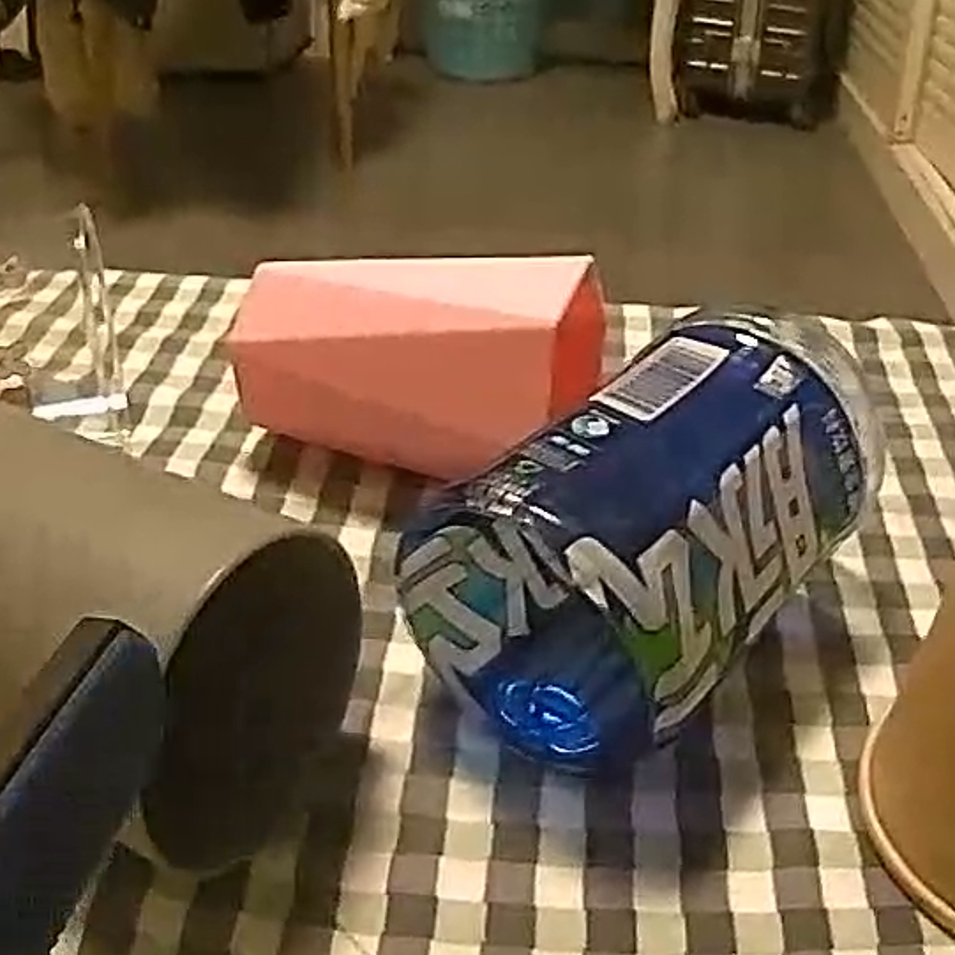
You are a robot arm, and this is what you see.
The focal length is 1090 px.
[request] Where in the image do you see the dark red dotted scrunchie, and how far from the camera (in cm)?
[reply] Dark red dotted scrunchie not visible.
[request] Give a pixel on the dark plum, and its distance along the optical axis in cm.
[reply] Dark plum not visible.
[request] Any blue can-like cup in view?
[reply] Yes.
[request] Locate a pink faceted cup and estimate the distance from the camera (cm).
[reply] (413,353), 28.4 centimeters
